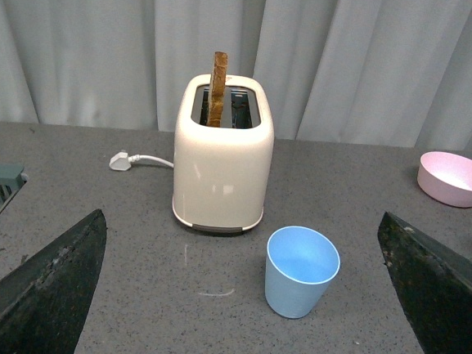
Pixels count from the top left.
(1) Edge to edge, how wide is the cup at (x=303, y=262) (centimetres)? Answer in a sentence.
Solution: I'd say 7.3 cm.
(2) Camera distance of the pink bowl at (x=436, y=184) (centimetres)? Tell me briefly.
Solution: Maybe 55.8 cm.
